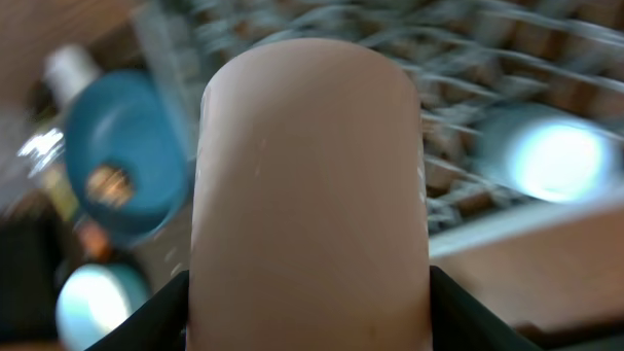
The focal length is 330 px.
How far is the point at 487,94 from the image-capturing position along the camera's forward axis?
30.3 cm

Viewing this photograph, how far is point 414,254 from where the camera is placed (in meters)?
0.080

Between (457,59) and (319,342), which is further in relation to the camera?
(457,59)

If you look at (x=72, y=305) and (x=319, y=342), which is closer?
(x=319, y=342)

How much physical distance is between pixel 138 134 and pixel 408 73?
13.87 inches

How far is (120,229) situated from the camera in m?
0.426

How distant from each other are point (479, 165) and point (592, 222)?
117 mm

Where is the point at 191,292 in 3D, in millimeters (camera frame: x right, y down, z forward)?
(-30, 29, 83)

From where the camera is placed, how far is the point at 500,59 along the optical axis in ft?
0.989

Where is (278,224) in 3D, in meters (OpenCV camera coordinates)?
(-0.007, 0.011, 0.072)

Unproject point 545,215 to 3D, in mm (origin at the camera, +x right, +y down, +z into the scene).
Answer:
(205, 35, 288)

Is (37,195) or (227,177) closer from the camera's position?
(227,177)

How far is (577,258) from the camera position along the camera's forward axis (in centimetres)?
30.1

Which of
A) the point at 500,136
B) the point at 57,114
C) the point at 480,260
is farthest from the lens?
the point at 57,114

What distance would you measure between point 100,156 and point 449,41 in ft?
1.501

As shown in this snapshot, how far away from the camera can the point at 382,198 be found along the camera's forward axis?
77 millimetres

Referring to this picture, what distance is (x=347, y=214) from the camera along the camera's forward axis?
7.3 centimetres

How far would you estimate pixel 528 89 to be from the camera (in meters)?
0.293

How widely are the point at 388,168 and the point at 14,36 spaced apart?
68.9cm

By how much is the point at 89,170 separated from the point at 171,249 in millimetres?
156

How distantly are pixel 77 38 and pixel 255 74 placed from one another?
0.544 meters

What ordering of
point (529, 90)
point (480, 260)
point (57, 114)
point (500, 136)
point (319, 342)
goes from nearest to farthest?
point (319, 342), point (500, 136), point (529, 90), point (480, 260), point (57, 114)

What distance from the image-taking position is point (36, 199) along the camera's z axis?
52.1 cm
